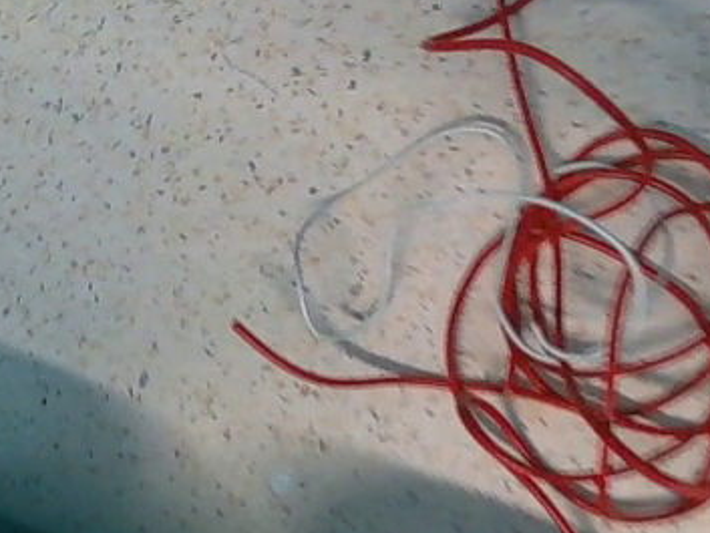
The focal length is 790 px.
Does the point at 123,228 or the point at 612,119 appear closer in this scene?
the point at 612,119

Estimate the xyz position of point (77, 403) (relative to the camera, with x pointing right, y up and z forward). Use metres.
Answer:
(-0.101, -0.050, 0.299)

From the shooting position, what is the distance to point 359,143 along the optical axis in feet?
0.922

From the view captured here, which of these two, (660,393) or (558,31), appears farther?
(558,31)

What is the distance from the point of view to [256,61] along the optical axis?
297 millimetres

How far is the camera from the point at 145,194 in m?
0.303

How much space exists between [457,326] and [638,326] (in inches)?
2.31

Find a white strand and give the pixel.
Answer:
(375, 184)

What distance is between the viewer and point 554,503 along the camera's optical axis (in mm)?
239

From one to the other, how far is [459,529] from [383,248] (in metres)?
0.097

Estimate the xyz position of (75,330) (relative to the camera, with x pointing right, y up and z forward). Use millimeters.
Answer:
(-103, -24, 303)

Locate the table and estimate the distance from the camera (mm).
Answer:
[33,41], 327 mm

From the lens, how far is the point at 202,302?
29.0cm

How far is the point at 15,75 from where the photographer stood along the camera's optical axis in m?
0.327

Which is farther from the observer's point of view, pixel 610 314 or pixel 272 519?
pixel 272 519

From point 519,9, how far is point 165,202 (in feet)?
0.476

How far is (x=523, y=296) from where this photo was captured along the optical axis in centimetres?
25.6

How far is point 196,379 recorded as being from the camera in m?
0.286

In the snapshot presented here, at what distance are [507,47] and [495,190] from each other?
0.048m

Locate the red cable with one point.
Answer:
(614, 326)
